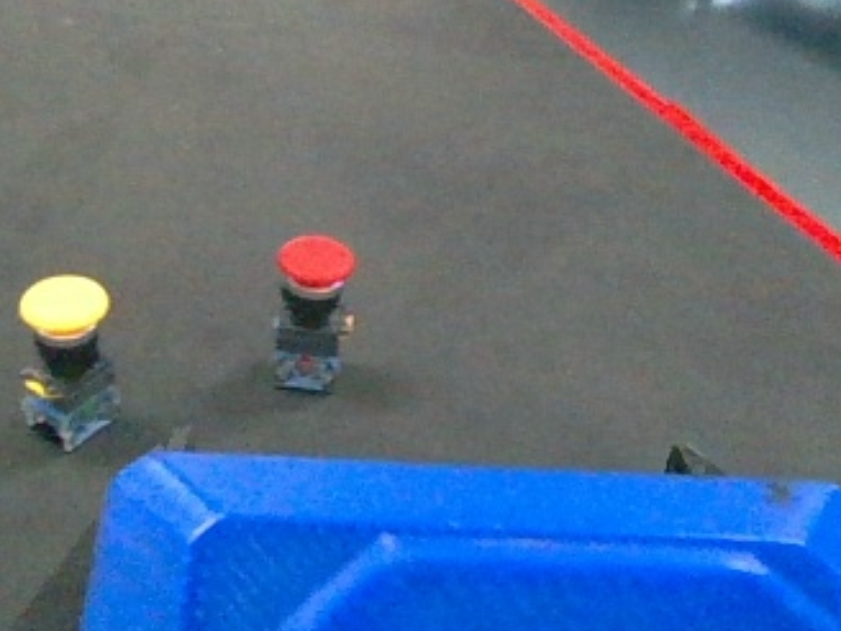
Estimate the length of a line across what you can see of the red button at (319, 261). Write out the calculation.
Actual span ≈ 3.8 cm
Edge pixels: (278, 261), (355, 261)
Apparent span = 355 − 278 = 77 px
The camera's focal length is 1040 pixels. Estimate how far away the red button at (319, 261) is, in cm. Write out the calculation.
Distance = focal length × actual span ÷ apparent span = 1040 × 3.8 ÷ 77 = 51.3 cm
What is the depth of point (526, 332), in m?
0.616
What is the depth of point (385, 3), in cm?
111.5
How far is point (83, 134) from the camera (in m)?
0.798
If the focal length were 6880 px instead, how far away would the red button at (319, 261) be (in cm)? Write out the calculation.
Distance = focal length × actual span ÷ apparent span = 6880 × 3.8 ÷ 77 = 339.5 cm
